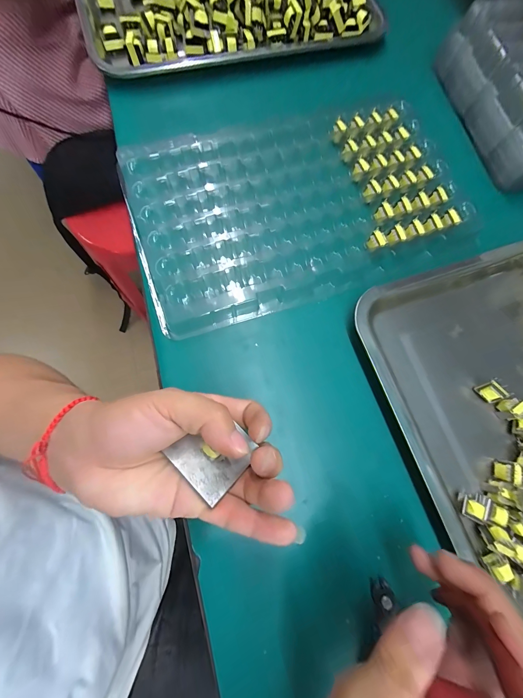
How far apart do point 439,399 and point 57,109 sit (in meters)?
0.940

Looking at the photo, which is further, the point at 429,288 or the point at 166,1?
the point at 166,1

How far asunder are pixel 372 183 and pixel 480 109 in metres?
0.182

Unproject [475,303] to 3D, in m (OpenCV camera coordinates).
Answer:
(0.226, -0.048, 0.279)

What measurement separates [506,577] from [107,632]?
38.0 cm

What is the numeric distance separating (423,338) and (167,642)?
465 millimetres

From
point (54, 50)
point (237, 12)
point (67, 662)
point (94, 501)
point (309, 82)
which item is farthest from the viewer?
point (54, 50)

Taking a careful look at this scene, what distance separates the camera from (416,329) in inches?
10.51

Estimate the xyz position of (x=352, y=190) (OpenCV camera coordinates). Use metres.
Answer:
(0.100, -0.174, 0.291)

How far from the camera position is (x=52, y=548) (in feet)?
0.828

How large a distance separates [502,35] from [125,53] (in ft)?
1.404

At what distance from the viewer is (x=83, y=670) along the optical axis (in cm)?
24.8

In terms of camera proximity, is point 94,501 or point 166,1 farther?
point 166,1

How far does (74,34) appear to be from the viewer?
22.12 inches

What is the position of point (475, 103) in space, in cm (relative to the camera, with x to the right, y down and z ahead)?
(26.4, -30.2, 32.4)

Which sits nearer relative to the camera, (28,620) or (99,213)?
(28,620)

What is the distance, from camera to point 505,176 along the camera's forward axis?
316 millimetres

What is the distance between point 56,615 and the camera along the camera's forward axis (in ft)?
0.794

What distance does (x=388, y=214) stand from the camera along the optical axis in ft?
0.935

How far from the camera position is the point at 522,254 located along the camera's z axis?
0.929 ft

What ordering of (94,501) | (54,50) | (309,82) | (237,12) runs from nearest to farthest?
(94,501) < (237,12) < (309,82) < (54,50)

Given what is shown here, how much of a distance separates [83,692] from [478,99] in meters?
0.753

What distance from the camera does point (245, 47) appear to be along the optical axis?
1.078 feet
